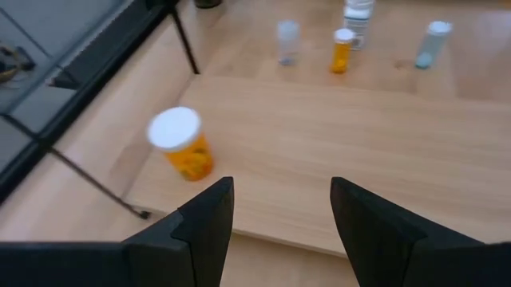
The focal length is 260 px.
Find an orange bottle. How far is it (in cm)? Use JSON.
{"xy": [174, 131], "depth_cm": 21.9}
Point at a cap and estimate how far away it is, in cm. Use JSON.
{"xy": [439, 28], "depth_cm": 33.8}
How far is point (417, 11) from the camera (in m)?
0.47
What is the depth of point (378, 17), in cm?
47.5
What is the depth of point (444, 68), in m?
0.38
